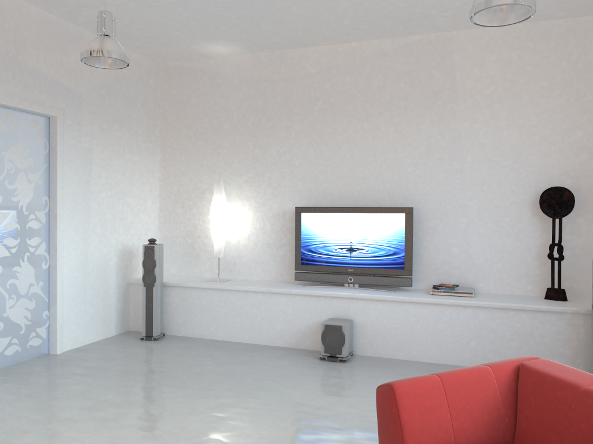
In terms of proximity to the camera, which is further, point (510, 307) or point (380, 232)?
point (380, 232)

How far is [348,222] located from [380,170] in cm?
71

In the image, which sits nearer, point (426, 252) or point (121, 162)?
point (426, 252)

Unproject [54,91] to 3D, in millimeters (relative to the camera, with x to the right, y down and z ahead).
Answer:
(-2490, -1348, 5276)

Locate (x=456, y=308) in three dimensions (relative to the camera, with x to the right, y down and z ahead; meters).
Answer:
(1.57, 0.85, 5.07)

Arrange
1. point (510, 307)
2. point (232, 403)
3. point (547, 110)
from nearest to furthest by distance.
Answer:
1. point (232, 403)
2. point (510, 307)
3. point (547, 110)

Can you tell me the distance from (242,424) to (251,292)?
2334 millimetres

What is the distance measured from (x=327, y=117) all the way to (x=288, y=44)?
0.98m

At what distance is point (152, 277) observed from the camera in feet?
19.4

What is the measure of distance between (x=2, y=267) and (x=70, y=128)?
161cm

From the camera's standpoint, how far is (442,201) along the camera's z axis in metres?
5.68

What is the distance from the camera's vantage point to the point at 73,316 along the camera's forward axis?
5569mm

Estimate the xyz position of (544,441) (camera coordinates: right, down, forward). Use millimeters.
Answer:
(1118, 990, 2314)

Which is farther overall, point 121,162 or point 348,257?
point 121,162

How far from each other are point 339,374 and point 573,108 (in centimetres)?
356

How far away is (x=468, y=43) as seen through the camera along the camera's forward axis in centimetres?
556

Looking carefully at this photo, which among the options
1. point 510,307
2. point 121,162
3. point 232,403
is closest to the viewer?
point 232,403

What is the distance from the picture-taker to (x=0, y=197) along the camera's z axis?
4814 millimetres

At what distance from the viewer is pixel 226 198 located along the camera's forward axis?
6.62m

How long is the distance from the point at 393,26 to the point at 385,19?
24cm

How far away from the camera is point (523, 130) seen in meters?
5.39

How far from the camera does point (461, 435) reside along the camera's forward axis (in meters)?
2.41

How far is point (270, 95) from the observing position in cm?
639
